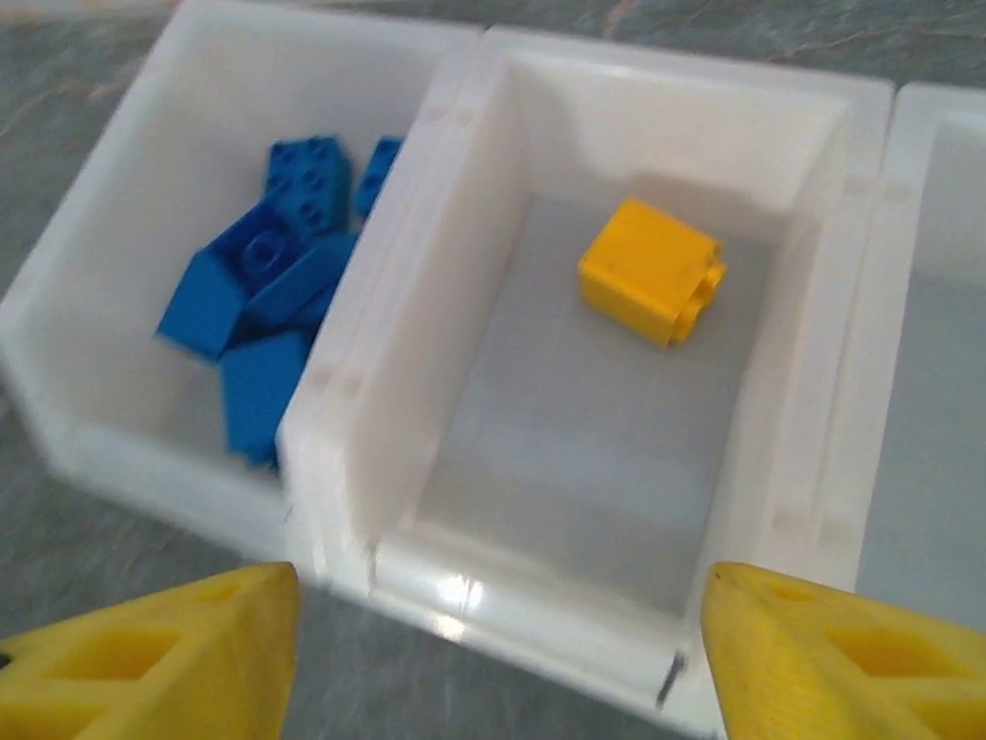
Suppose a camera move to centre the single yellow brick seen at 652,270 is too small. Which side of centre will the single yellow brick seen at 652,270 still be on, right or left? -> right
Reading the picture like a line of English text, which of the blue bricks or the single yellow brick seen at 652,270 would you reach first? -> the blue bricks
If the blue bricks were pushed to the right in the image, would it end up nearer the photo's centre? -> yes
